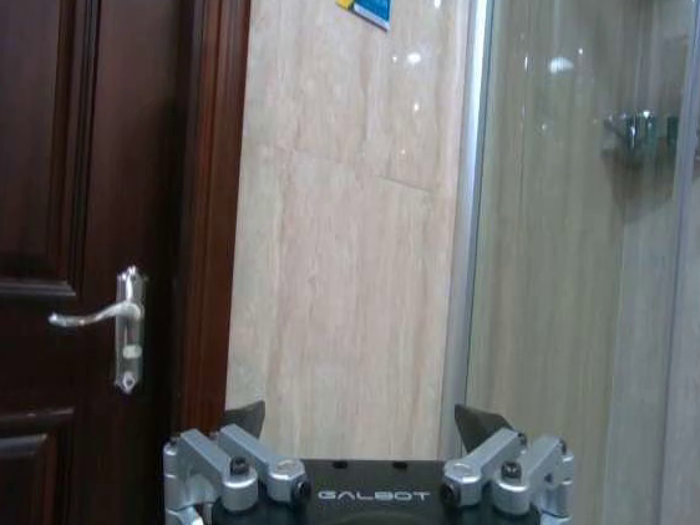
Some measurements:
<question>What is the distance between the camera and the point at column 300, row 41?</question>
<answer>26.7in</answer>
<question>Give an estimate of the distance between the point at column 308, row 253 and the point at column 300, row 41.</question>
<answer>10.3in</answer>
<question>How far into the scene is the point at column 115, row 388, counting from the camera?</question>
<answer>24.5in</answer>
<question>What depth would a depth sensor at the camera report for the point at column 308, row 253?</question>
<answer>27.2in</answer>
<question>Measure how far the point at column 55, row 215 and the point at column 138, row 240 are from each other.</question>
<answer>4.4in</answer>
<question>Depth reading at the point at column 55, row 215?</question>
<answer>23.0in</answer>
